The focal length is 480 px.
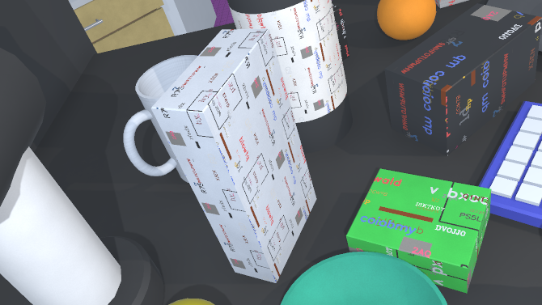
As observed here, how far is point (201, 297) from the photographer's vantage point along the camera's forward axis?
38.9 centimetres

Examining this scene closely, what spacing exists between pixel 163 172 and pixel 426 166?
0.249m

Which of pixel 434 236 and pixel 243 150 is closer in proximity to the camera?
pixel 243 150

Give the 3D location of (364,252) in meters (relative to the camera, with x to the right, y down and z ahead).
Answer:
(0.068, 0.073, 0.355)

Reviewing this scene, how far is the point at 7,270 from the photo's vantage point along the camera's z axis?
12.21 inches

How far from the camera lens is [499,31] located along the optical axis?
0.431m

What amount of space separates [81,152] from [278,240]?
33.0cm

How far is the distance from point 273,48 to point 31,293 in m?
0.236

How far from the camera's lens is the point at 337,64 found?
445 mm

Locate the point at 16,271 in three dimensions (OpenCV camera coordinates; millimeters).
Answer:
(-166, 77, 311)

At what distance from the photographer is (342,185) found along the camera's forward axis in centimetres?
44.1

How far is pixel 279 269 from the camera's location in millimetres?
383

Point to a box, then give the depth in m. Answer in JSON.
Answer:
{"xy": [424, 225], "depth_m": 0.350}

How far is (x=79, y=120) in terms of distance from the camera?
652mm

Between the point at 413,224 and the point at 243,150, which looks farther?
the point at 413,224

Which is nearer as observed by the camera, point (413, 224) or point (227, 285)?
point (413, 224)

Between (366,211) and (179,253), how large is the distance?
17.2cm

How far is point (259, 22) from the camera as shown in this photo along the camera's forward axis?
0.395 metres
